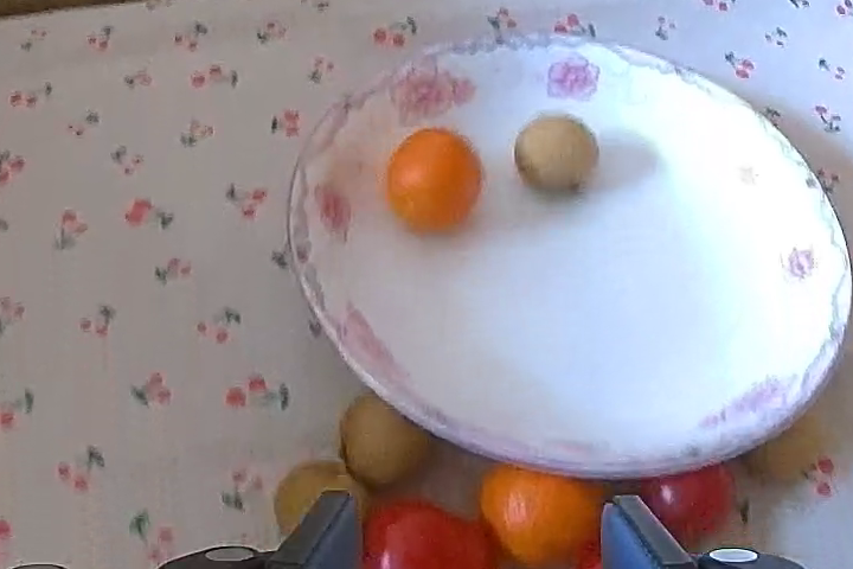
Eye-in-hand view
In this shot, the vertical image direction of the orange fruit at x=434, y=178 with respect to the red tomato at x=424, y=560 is up.
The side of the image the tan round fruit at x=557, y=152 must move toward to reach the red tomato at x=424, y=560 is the left.
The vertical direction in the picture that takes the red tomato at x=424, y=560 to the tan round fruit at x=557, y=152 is up.
